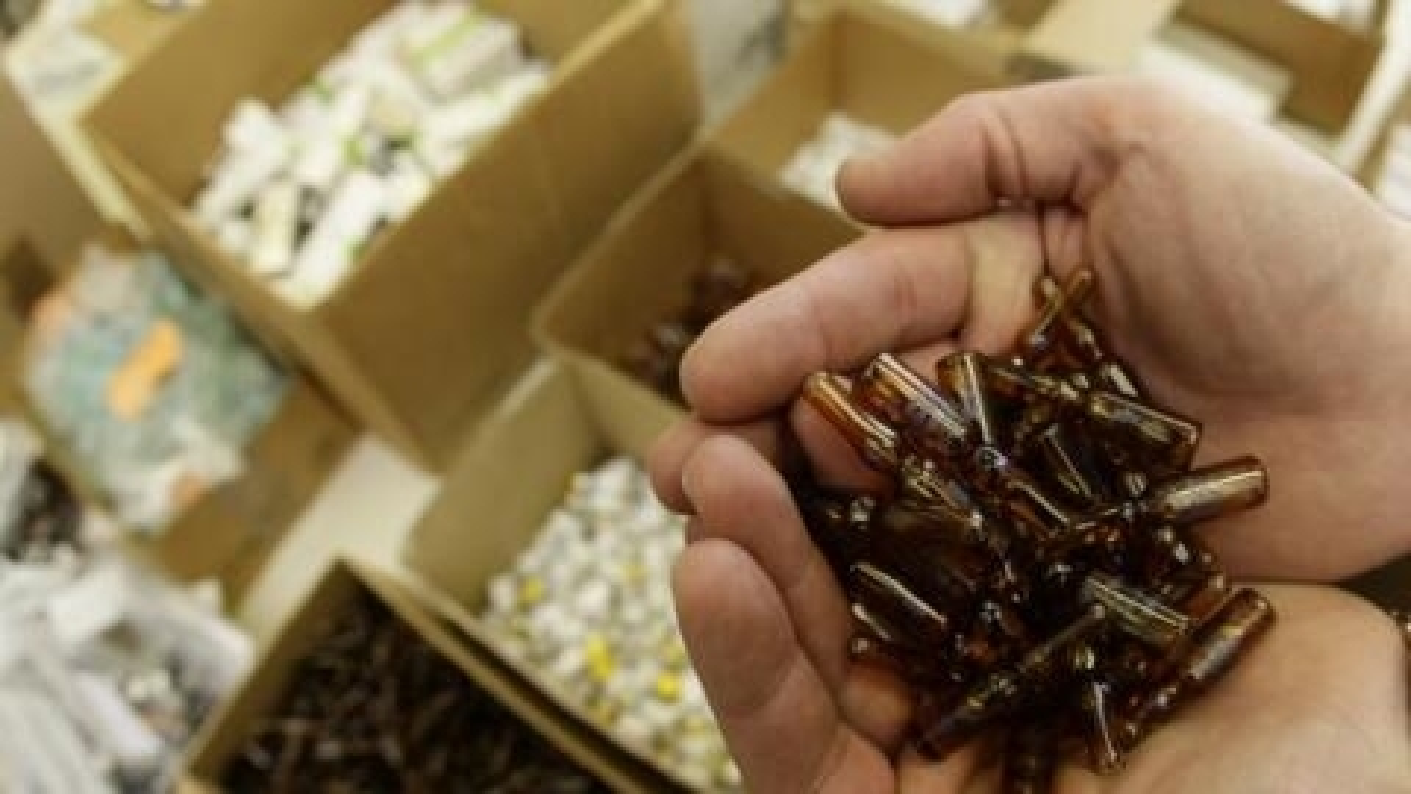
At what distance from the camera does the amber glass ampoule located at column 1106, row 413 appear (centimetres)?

33.6 cm

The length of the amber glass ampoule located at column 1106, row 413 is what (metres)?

0.038 m

